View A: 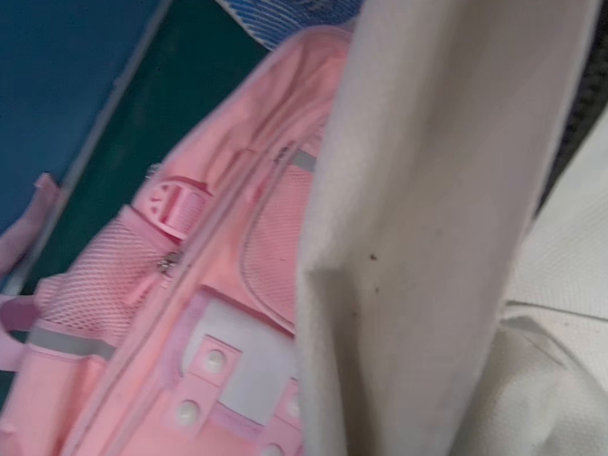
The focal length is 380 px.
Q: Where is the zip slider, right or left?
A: Left.
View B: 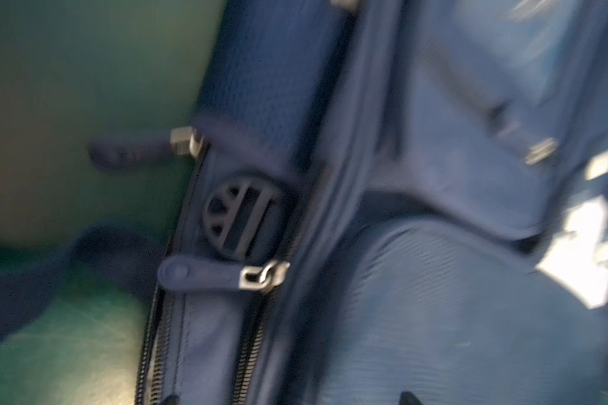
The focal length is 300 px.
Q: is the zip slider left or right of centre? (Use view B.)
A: Left.
